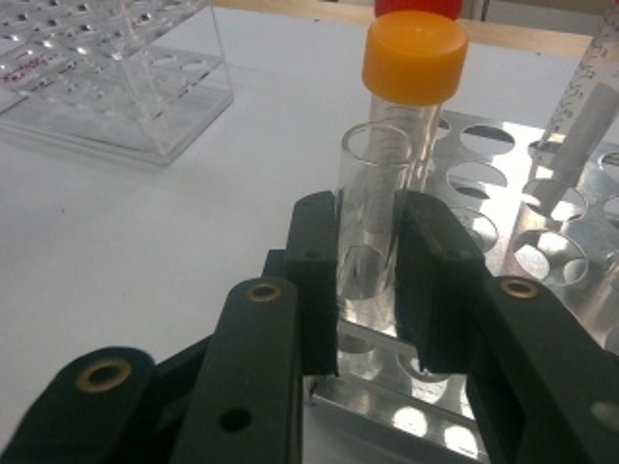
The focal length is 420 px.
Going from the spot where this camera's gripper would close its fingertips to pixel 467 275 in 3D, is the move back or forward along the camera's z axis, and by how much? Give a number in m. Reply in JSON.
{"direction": "back", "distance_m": 0.038}

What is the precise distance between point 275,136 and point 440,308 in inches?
8.74

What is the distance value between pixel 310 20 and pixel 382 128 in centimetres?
37.0

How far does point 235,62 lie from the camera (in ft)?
1.158

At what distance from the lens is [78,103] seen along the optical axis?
26.5 cm

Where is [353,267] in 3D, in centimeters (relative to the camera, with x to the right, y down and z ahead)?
(1.0, 0.8, 9.1)

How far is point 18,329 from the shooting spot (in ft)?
0.634

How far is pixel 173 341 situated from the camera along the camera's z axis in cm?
18.4

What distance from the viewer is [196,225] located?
230 mm

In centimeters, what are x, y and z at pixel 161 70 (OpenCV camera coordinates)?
(-9.4, -10.3, 27.3)

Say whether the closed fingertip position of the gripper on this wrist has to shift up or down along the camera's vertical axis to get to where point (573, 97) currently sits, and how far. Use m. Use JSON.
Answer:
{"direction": "up", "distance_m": 0.046}

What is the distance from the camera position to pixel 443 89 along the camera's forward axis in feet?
0.276

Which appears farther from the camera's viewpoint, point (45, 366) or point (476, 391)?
point (45, 366)

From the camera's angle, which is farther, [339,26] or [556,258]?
[339,26]

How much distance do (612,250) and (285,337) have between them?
0.097 m

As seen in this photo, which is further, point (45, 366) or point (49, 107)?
point (49, 107)

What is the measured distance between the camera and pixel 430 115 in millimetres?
78

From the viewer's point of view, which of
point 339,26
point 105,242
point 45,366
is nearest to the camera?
point 45,366

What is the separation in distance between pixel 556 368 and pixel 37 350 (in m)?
0.201

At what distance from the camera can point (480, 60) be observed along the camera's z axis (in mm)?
331

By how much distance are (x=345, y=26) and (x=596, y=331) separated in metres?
0.367

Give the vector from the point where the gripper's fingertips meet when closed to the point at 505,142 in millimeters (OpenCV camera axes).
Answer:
(55, -39, 37)

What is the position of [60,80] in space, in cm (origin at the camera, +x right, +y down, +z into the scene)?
(-14.9, -9.2, 26.1)

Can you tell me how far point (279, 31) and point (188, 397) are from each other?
0.383m

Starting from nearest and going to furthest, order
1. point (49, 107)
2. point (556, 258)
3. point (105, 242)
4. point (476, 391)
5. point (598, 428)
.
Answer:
point (598, 428) → point (476, 391) → point (556, 258) → point (105, 242) → point (49, 107)

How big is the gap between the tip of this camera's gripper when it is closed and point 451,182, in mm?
42

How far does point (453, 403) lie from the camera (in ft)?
0.348
